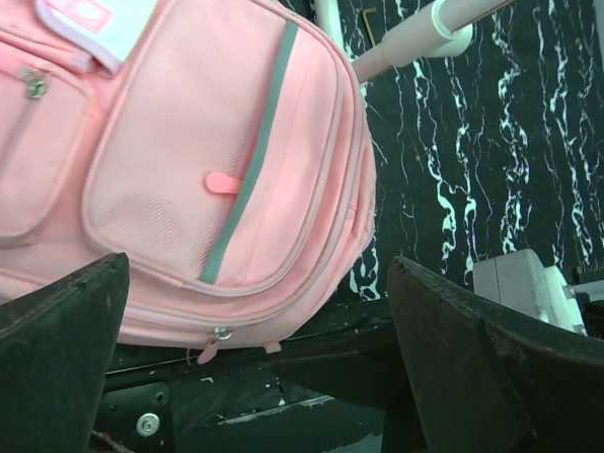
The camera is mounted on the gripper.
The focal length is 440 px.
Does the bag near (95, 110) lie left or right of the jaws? left
